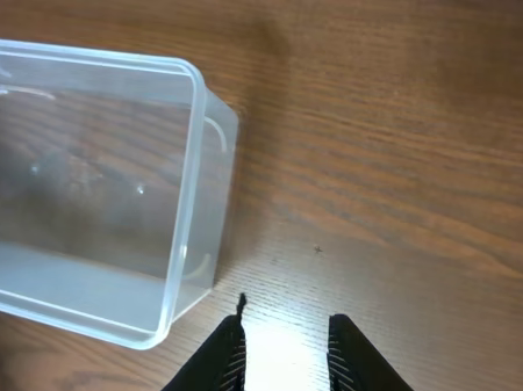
(1) does the gripper need to shift left to line up with the container at (77, 138)
Answer yes or no.
Solution: yes
(2) find the forward offset of the container at (77, 138) from the fingertips along the tool axis
Report lengths in cm. Answer in a sentence.
Solution: I'd say 28.2 centimeters.
